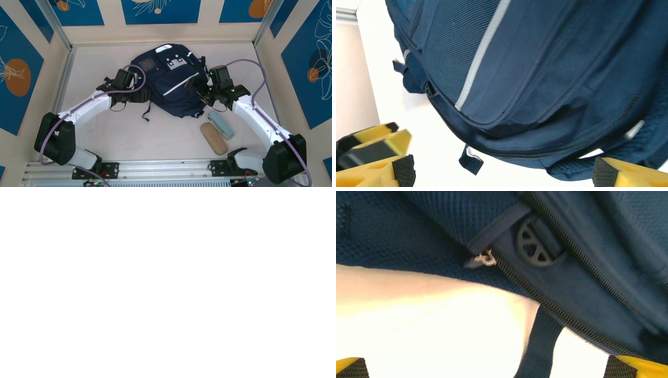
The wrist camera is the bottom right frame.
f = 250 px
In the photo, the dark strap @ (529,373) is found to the right of the gripper.
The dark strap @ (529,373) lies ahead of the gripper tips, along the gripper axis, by 0.069 metres.
